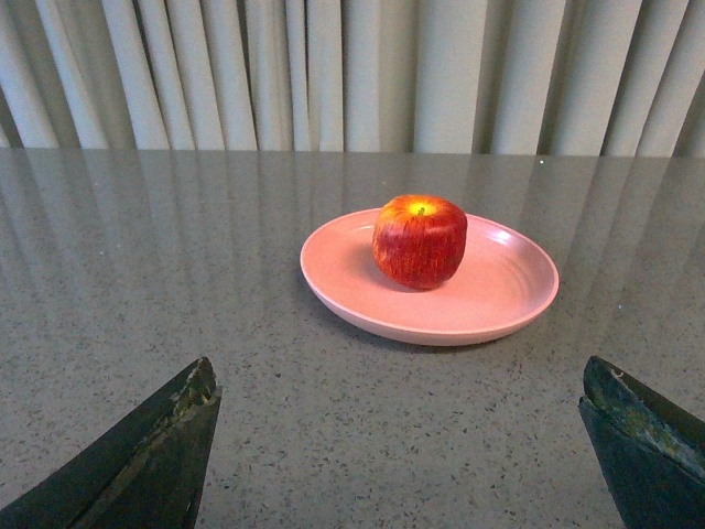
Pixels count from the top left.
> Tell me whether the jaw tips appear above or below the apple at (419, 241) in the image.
Below
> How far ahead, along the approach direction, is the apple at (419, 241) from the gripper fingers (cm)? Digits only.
19.9
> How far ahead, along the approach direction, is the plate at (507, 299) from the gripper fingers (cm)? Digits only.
20.0
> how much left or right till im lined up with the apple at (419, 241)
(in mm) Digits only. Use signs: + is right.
38
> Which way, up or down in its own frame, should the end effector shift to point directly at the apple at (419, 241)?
down
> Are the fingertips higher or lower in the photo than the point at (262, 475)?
Higher
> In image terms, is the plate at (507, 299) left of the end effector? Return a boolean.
False
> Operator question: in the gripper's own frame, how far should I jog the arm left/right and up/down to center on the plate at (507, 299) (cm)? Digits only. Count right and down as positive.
(10.9, 11.6)
